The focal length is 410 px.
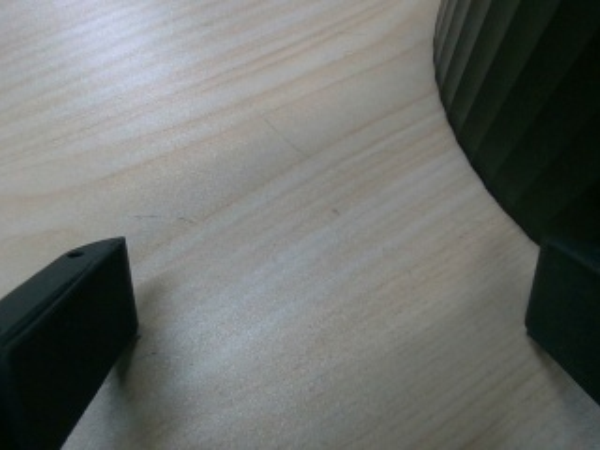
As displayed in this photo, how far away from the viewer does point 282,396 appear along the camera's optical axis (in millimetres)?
91

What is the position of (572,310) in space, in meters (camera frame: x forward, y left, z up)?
(0.073, -0.049, -0.015)

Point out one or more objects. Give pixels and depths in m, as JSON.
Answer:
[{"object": "ribbed bin wall", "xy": [578, 92], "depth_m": 0.074}]

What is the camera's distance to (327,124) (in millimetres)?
125

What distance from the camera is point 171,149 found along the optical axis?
0.397ft

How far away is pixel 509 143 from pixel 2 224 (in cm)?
13.4

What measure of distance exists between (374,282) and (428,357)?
0.022 m

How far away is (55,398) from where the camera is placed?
0.061 meters

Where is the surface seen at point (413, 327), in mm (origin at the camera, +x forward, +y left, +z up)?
(98, -27, -25)

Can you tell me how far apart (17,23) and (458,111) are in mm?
156

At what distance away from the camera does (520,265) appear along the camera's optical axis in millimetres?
105

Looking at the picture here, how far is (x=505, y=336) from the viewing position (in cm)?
9.7

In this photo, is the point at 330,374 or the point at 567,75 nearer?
the point at 567,75

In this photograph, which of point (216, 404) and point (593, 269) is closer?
point (593, 269)

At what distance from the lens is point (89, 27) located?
14.5 centimetres

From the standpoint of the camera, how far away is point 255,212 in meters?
0.112

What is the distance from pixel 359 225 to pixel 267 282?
2.9 centimetres

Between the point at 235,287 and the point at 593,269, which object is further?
the point at 235,287
